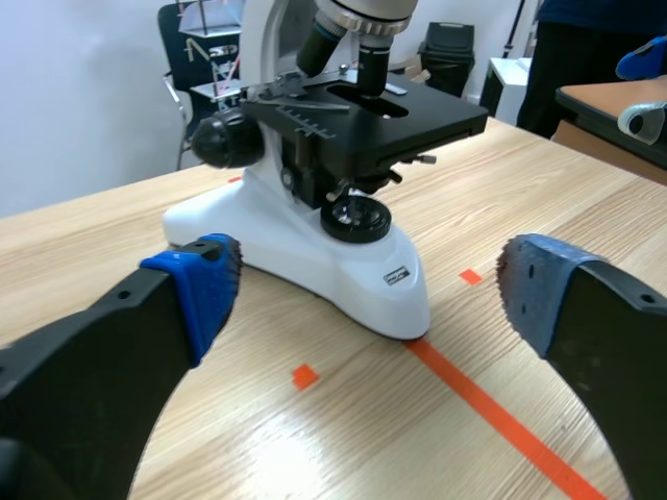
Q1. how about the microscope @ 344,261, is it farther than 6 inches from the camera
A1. yep

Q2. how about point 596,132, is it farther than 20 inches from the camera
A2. yep

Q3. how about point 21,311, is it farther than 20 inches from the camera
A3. nope

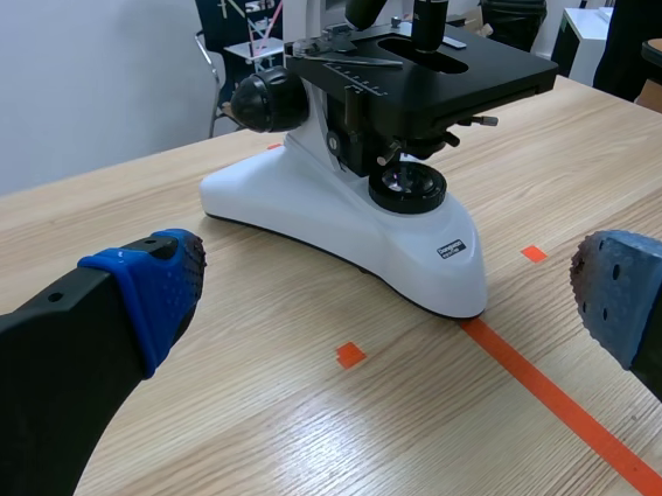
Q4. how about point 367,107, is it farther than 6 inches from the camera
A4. yep

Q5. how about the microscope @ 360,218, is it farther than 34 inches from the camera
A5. nope

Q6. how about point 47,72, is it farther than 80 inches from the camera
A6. nope

